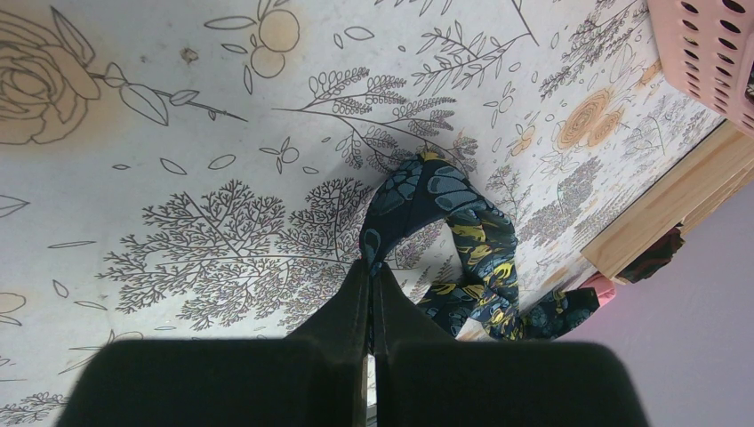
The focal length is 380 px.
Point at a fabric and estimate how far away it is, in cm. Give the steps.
Position in the image: (655, 257)
Edges: (628, 280), (680, 237)
Apparent size = √((680 - 628)² + (280 - 237)²) = 67 px
Real size ≈ 8.4 cm
Depth = focal length × real size / apparent size = 380 × 8.4 / 67 = 47.6 cm
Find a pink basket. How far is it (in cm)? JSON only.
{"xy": [702, 27], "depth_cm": 14.6}
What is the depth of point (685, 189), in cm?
45.4
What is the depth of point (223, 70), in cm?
8.7
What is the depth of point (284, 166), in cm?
11.7
